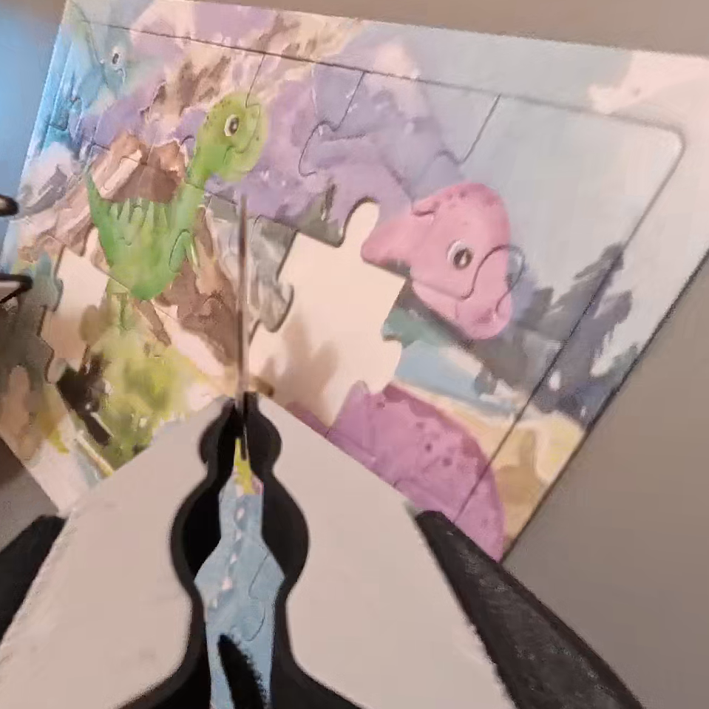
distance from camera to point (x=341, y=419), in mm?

Approximately 181 millimetres

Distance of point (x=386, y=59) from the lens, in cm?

Approximately 19.5 centimetres

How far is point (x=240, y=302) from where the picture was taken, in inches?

Approximately 8.0 inches

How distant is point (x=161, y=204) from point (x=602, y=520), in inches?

Approximately 7.6 inches

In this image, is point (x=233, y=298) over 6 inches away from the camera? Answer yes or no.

Yes

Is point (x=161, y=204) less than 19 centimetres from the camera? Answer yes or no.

No

